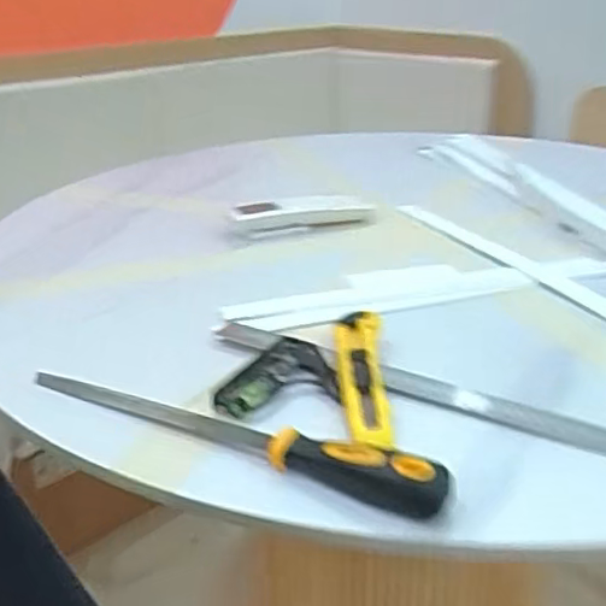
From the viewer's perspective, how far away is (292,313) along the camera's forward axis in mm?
630

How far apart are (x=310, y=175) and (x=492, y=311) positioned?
49.4 centimetres

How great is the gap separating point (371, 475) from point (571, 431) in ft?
0.482

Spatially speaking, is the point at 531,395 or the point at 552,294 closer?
the point at 531,395

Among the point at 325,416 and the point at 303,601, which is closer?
the point at 325,416

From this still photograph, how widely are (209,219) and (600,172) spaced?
55.8 cm

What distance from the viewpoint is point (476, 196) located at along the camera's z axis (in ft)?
3.281

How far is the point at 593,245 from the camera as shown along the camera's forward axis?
0.734 m

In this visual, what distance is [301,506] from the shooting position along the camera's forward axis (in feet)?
1.353

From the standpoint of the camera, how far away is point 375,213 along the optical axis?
84.4 centimetres

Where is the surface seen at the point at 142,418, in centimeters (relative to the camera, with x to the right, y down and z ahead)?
(-10.6, 7.6, 49.4)

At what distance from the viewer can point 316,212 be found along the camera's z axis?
826mm

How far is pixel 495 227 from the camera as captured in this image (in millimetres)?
865

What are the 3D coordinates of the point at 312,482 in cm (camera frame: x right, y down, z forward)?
(0.6, 10.2, 43.1)

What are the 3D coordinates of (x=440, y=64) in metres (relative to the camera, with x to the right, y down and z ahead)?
(0.375, -0.652, 1.933)

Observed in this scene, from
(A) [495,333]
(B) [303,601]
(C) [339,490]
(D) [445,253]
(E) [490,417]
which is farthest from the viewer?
(B) [303,601]

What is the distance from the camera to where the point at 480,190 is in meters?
0.998

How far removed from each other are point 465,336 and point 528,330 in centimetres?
5.0

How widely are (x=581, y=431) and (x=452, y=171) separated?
2.097ft

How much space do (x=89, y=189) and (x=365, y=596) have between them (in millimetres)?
618

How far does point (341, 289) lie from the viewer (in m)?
0.667

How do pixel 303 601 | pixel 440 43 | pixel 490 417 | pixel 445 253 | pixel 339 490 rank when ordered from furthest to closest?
1. pixel 440 43
2. pixel 303 601
3. pixel 445 253
4. pixel 490 417
5. pixel 339 490

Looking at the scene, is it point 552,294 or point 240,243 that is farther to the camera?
point 240,243
